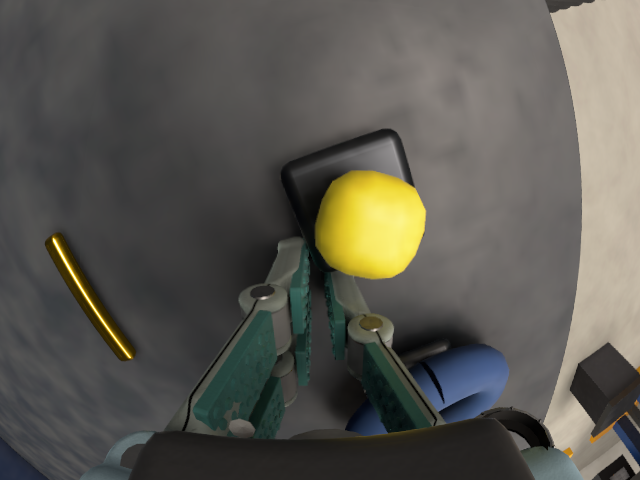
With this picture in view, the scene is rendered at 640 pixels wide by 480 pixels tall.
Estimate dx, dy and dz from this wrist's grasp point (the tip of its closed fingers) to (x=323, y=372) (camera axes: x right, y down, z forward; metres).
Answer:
(0.003, 0.054, 0.041)

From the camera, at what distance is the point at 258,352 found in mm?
71

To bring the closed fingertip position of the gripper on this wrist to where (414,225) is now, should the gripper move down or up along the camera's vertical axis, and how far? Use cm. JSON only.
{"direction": "up", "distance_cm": 2.9}

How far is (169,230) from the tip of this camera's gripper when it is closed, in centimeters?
7.7

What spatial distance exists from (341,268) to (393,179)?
0.031 m

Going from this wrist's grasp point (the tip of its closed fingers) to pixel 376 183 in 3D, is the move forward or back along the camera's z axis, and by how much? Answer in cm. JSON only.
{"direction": "back", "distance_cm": 4.6}

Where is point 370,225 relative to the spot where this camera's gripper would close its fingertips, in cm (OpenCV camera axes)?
(1.5, -2.9, -4.8)

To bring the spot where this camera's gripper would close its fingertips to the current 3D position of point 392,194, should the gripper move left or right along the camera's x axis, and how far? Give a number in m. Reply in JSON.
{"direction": "right", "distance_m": 0.021}

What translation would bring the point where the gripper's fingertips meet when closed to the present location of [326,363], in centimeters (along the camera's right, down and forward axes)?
(0.5, 4.7, 3.9)

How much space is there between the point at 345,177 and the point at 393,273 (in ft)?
0.107

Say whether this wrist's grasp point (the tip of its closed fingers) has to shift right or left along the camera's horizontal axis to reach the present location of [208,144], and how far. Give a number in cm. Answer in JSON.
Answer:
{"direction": "left", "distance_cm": 4.7}

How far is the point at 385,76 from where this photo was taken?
0.114 meters

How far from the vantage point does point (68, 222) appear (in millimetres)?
129

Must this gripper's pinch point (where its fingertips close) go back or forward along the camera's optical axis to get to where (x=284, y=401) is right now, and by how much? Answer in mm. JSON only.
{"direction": "back", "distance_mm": 33}

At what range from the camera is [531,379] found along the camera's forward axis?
0.196m

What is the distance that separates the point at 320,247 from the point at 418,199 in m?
0.033

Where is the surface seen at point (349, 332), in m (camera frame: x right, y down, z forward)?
(0.009, 0.029, 0.093)

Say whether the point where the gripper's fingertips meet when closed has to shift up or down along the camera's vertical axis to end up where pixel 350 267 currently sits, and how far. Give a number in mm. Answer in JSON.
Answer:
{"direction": "up", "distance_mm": 17}

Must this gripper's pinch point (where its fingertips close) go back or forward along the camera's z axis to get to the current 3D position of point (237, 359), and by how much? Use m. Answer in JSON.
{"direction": "back", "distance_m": 0.068}

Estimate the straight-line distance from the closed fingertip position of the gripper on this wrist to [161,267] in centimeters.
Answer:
8.1
